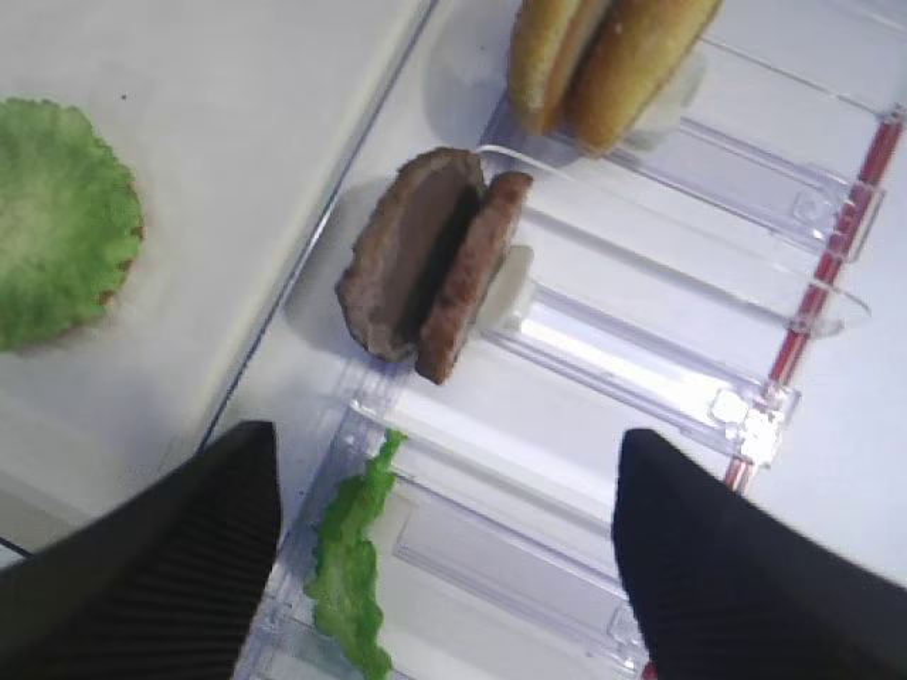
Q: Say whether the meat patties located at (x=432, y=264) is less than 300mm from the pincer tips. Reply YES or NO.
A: YES.
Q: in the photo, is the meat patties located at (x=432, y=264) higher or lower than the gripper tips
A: Higher.
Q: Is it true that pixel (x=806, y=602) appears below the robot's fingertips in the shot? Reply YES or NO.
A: YES.
